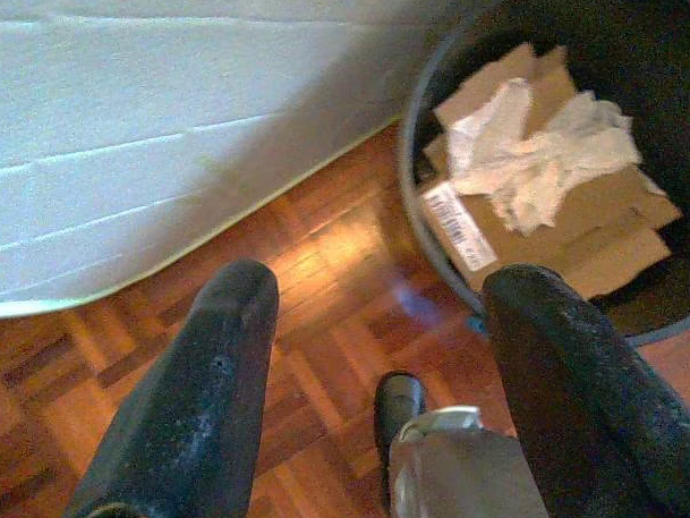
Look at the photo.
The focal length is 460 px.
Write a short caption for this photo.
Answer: Open gripper above a parquet floor beside a bin
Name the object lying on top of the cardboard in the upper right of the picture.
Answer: It is a crumpled piece of white paper or tissue.
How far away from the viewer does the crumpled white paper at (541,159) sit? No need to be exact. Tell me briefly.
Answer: The range from the camera to the crumpled white paper at (541,159) is 46 cm.
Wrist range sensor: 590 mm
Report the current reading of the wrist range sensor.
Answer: The wrist range sensor reads 590 mm.
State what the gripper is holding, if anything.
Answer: The gripper is not holding anything between its fingers.
